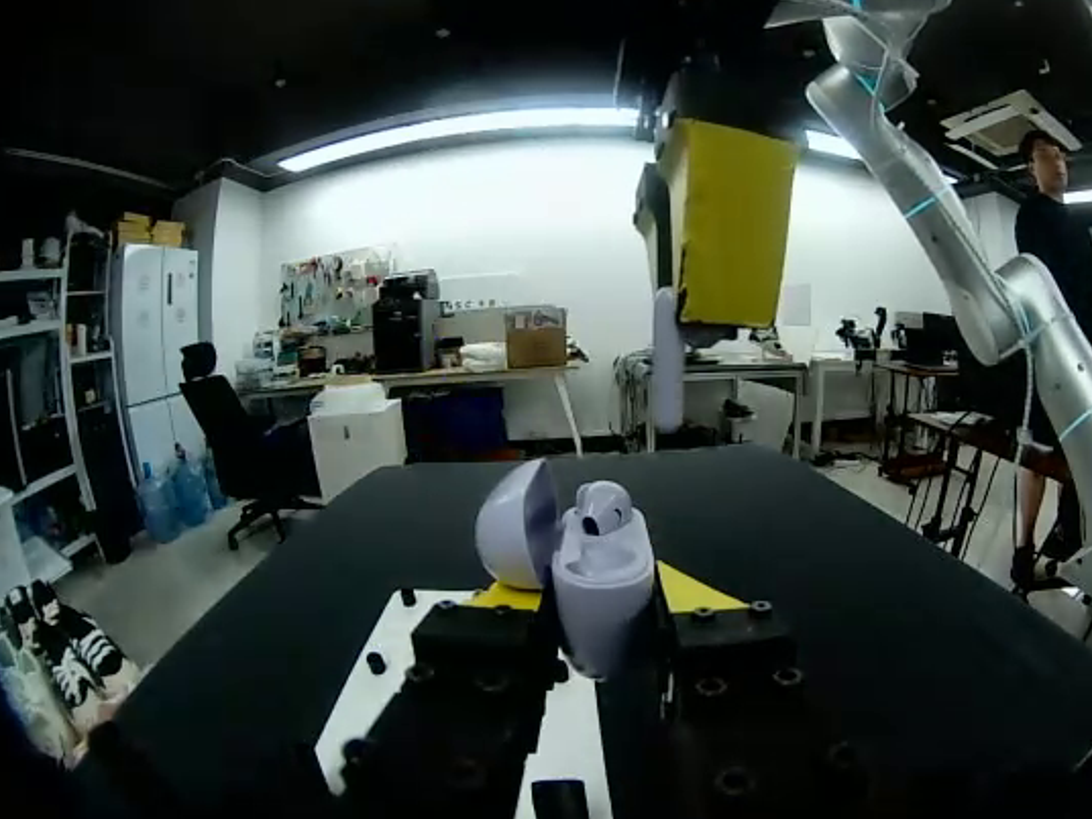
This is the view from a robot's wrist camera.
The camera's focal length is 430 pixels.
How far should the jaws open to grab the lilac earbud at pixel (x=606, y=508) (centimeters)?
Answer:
Approximately 1.5 cm
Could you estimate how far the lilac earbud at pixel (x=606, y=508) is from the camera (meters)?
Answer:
Approximately 0.109 m
